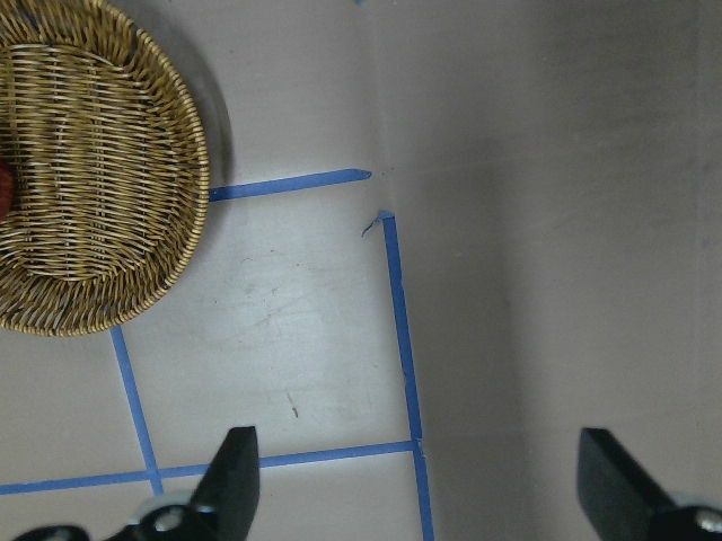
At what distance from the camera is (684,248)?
0.409m

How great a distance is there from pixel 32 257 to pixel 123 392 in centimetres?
13.4

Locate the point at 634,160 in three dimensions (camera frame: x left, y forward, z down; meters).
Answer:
(-0.203, 0.394, -0.083)

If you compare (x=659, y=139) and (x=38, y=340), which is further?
(x=38, y=340)

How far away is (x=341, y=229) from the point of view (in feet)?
1.353

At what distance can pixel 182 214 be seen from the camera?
398 mm

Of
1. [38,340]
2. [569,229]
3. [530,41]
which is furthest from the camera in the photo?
[38,340]

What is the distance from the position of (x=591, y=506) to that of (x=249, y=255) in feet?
1.080

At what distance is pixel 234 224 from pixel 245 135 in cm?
7.0

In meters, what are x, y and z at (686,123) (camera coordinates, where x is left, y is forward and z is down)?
(-0.239, 0.387, -0.109)

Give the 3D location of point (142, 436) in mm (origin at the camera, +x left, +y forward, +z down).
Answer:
(196, 457, 147)

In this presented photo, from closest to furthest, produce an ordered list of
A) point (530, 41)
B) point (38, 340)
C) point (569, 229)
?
point (530, 41) → point (569, 229) → point (38, 340)

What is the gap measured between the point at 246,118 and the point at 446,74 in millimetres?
153

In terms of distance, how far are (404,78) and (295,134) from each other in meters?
0.092

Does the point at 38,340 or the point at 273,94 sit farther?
the point at 38,340

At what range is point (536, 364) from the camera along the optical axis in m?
0.435

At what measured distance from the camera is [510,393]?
1.449ft

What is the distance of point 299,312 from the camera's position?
429 millimetres

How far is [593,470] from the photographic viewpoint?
0.135 metres

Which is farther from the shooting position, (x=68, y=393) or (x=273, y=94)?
(x=68, y=393)

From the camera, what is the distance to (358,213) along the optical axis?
409 mm

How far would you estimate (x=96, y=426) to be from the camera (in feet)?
1.496
